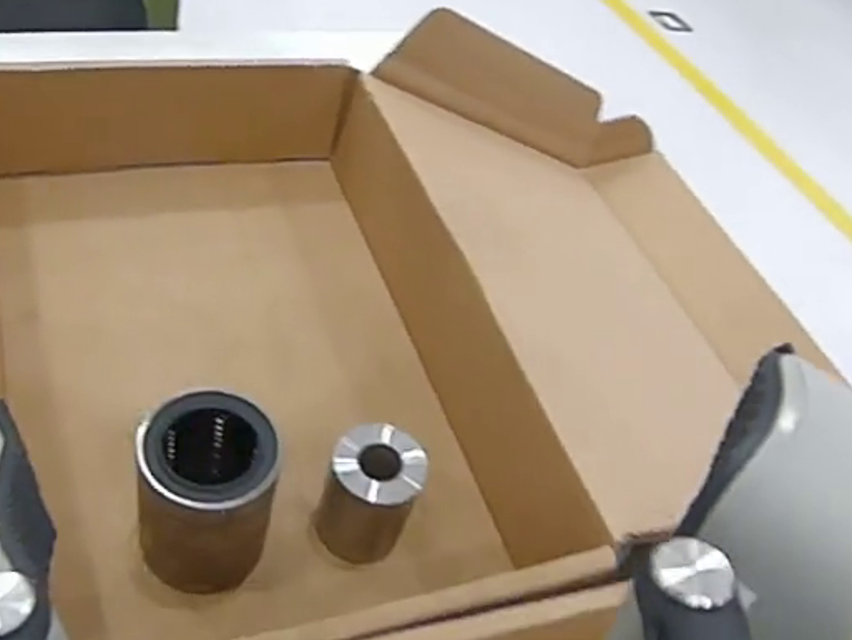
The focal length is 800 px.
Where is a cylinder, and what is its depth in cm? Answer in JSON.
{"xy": [377, 466], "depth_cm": 33.2}
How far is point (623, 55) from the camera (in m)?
2.117
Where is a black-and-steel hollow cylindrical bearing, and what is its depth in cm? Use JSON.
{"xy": [208, 448], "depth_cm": 30.3}
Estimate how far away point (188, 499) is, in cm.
27.4
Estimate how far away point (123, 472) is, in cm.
34.9
